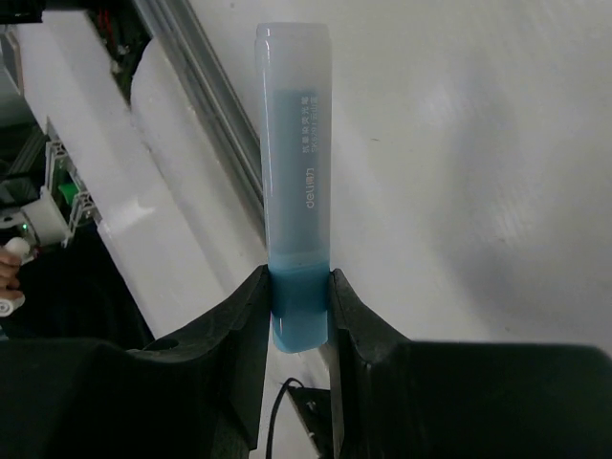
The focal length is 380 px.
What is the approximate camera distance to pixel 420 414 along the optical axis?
31 millimetres

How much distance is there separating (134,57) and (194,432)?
449mm

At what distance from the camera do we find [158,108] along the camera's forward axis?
421 mm

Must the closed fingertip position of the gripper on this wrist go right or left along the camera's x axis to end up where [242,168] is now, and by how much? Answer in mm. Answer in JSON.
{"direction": "left", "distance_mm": 65}

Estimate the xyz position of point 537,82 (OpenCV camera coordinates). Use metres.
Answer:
(0.104, -0.067, 0.173)

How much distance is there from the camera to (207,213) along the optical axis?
435mm

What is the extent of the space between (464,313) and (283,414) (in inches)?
13.95

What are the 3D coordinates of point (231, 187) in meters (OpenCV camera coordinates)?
(-0.083, -0.039, 0.378)

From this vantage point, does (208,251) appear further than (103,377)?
Yes

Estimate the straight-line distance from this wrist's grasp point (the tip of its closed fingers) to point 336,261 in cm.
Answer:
17.4

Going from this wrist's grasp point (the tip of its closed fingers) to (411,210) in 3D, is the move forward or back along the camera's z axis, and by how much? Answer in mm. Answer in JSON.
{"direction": "forward", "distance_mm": 99}

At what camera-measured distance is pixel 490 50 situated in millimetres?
181

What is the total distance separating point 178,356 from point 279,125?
74 millimetres

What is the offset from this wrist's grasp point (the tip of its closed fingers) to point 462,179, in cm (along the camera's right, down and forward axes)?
(9.1, -4.6, 6.7)

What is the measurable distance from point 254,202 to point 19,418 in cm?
35.2

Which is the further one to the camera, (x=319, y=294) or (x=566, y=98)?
(x=566, y=98)

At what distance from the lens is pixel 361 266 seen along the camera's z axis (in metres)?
0.301

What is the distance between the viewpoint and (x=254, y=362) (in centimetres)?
10.5

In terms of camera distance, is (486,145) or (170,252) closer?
(486,145)

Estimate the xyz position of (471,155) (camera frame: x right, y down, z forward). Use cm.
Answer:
(8.7, -4.0, 20.7)

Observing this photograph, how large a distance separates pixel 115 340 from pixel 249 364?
93.9cm

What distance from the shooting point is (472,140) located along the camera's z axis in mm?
203

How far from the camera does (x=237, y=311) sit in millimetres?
97

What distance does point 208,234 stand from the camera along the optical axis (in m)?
0.455

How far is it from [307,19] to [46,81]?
2.194 ft

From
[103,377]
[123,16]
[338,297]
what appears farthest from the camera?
[123,16]

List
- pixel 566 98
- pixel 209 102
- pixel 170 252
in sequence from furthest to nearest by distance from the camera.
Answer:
pixel 170 252 > pixel 209 102 > pixel 566 98
